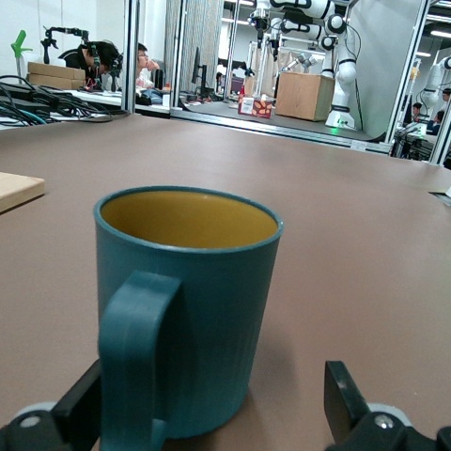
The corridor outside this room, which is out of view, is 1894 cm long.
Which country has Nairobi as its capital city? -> Nairobi is the capital of Kenya.
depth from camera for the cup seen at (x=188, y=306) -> 0.131 meters
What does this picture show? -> A teal mug with a yellow inside stands on a brown tabletop between two black gripper fingers, with white robot arms and people in a workspace behind it.
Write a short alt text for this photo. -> A mug on a brown table in a robotics workspace.
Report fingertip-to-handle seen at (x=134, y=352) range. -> 0.066 meters
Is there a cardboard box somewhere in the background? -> Yes, there is a cardboard box in the background.
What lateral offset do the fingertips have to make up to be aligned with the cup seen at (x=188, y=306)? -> 0.010 meters left
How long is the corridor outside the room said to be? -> 1894 cm
